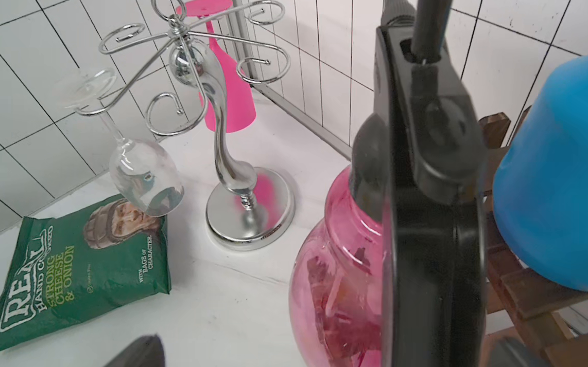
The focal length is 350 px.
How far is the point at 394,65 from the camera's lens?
119 millimetres

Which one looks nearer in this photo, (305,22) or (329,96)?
(305,22)

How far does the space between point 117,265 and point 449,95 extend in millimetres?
528

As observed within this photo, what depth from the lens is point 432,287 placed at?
4.08 inches

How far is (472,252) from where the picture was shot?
99 mm

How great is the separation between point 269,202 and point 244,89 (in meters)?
0.180

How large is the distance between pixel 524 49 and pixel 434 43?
31.3 centimetres

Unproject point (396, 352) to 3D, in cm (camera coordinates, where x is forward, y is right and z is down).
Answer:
(11.0, 3.3, 4.9)

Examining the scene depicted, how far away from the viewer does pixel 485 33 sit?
35.5 centimetres

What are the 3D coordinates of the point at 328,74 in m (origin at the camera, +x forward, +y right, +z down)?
(0.616, 0.065, -0.188)

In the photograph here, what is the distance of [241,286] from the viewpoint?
53.2 cm

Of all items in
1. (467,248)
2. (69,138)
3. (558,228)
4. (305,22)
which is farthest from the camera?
(69,138)

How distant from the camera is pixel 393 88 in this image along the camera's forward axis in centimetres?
11.8

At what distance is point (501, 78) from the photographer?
0.366m

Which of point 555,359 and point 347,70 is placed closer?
point 555,359

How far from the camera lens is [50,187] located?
73.8 centimetres

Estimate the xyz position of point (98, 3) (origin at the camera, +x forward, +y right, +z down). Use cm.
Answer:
(60.8, -33.1, -29.1)

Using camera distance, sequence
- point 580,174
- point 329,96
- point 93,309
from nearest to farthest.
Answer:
point 580,174 → point 93,309 → point 329,96

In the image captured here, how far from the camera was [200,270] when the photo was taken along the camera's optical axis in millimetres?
558

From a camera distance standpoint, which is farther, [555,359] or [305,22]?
[305,22]

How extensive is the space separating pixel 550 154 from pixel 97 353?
0.566 m

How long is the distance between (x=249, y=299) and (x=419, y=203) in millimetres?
452

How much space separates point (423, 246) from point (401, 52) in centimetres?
6.5
